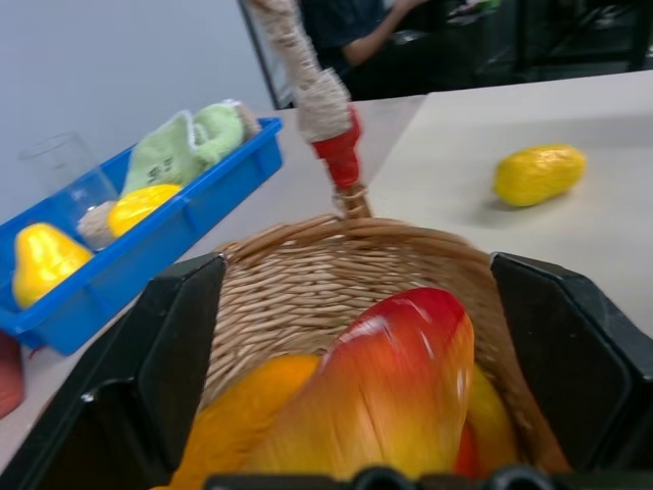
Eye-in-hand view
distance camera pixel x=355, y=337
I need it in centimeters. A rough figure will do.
13
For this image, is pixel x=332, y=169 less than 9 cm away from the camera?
no
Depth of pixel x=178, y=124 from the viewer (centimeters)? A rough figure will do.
52
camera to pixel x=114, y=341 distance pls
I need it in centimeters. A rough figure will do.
7
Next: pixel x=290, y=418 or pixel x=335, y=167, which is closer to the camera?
pixel x=290, y=418
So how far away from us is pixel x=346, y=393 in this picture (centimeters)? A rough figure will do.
11
